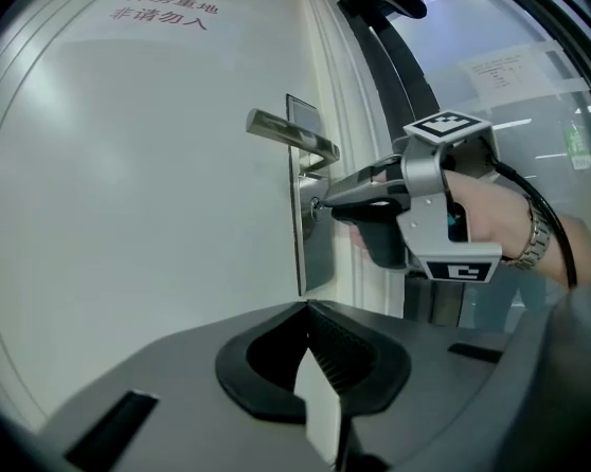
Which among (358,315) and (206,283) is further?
(206,283)

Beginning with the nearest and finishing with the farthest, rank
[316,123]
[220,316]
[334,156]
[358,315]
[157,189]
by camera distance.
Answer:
[358,315] → [157,189] → [220,316] → [334,156] → [316,123]

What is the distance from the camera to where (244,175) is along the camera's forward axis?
0.183 m

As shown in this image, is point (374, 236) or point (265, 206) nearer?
point (374, 236)

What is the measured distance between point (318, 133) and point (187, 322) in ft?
1.083

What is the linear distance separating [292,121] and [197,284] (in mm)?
263

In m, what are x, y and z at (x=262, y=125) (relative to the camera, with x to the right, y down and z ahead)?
(-0.032, -0.100, 0.125)

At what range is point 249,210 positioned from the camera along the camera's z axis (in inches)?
7.40

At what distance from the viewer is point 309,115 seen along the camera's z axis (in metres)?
0.239

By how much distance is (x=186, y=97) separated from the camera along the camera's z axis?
13.3 cm

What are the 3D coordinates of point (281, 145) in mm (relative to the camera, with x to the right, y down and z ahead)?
(-22, -132, 212)

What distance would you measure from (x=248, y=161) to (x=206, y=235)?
10.3cm

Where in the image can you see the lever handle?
(293, 135)

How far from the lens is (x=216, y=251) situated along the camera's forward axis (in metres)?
0.166

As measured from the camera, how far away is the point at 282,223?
8.42 inches

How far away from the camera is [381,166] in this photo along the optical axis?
0.136m

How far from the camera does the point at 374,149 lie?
28.2cm

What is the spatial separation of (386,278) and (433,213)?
24.9 centimetres
